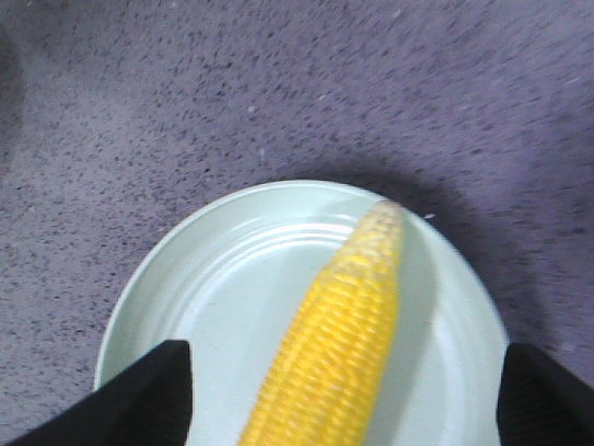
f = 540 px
On which side of the plate at 222,285 do the gripper's jaws appear in the photo, left or right? Return JSON.
Answer:
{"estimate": "right"}
Is 20 centimetres forward too far, in the sense that the gripper's fingertips would go past the plate at 222,285? Return JSON.
Answer:
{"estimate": true}
